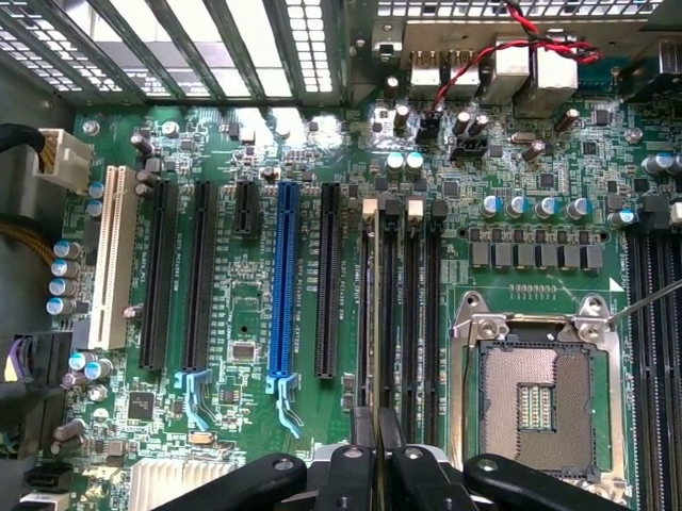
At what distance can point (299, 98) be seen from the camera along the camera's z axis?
0.681 ft

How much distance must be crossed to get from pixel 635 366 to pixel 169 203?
0.759 feet

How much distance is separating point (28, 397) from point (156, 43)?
14.4cm

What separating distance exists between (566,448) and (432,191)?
13.2 cm

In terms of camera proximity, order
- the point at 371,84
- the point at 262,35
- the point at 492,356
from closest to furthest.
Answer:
the point at 262,35 → the point at 492,356 → the point at 371,84

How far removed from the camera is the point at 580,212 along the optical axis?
0.192 m

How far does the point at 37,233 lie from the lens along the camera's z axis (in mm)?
199

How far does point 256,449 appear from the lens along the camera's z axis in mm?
194

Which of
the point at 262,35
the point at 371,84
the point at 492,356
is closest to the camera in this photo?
the point at 262,35

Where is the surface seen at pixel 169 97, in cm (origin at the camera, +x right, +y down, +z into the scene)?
(-8.6, -8.3, 21.1)

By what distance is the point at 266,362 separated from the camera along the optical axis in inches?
7.81

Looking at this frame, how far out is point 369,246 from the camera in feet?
0.661

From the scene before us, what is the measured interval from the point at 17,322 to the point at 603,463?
10.76 inches

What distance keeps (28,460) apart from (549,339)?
248 millimetres

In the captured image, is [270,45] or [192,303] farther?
[192,303]

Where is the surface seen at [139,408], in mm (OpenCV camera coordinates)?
(-96, 71, 198)

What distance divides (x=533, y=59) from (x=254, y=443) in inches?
8.40

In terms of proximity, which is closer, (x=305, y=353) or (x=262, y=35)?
(x=262, y=35)

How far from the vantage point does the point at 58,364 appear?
0.637 feet

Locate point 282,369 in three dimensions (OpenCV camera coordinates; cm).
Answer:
(-2.6, 4.9, 18.9)

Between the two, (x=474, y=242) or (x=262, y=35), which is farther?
(x=474, y=242)

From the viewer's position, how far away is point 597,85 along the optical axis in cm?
20.3

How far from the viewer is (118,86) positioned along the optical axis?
201mm
